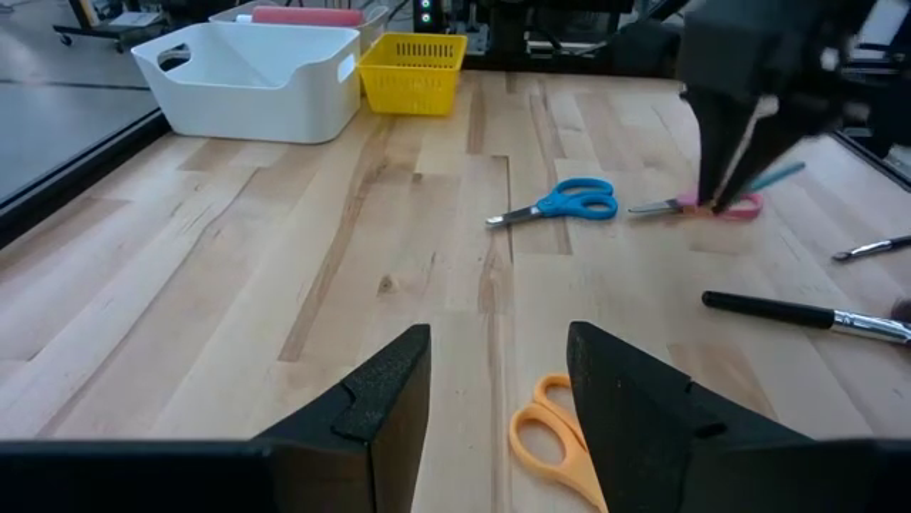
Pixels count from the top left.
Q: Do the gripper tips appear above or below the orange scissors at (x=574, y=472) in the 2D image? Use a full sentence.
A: The gripper tips appear above the orange scissors at (x=574, y=472) in the 2D image.
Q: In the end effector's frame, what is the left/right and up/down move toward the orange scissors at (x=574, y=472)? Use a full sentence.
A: For a straight-on approach to the orange scissors at (x=574, y=472), shift the end effector 0.039 metres to the right and 0.098 metres down.
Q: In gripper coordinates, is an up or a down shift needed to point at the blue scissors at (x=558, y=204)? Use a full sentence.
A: In gripper coordinates, the vertical direction toward the blue scissors at (x=558, y=204) is down.
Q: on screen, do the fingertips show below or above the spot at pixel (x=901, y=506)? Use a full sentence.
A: The fingertips appear above the spot at pixel (x=901, y=506) in the camera image.
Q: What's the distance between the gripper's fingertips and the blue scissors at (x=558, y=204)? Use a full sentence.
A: The gap from the gripper tips to the blue scissors at (x=558, y=204) is around 0.285 metres.
